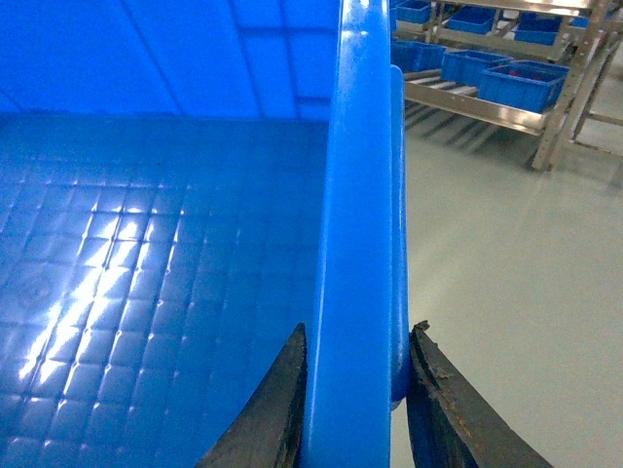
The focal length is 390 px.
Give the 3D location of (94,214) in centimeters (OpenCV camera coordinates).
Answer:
(-16.0, -2.0, 27.7)

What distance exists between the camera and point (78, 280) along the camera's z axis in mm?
256

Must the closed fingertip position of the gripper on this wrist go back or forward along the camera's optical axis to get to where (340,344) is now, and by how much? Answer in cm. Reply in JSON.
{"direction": "back", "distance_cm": 2.6}

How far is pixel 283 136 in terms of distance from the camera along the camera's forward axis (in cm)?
28.6

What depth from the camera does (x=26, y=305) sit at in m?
0.250

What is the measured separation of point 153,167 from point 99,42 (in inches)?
3.33

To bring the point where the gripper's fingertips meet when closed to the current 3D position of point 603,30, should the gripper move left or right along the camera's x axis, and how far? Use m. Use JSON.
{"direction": "right", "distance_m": 1.083}

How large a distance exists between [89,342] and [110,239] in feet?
0.232

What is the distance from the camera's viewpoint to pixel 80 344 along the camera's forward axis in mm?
236

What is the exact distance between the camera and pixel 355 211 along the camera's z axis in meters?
0.086

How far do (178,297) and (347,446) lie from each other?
201mm

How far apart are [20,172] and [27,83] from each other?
0.066 meters

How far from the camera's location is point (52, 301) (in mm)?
250

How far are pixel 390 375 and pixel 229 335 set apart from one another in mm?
174

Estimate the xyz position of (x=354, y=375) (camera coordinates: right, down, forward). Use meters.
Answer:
(0.007, 0.025, 0.073)

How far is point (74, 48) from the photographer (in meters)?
0.244

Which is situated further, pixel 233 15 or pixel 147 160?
pixel 147 160

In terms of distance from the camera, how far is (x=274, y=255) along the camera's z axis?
25.5 centimetres

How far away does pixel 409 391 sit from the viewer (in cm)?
7.9

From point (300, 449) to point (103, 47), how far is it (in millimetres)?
268

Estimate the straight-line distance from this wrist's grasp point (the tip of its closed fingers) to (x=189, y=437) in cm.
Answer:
15.6

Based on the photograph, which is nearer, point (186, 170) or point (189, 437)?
point (189, 437)

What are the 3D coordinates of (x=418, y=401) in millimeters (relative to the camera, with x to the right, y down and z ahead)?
(19, 31, 75)

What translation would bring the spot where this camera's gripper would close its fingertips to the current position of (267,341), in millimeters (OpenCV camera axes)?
(-40, 36, 129)
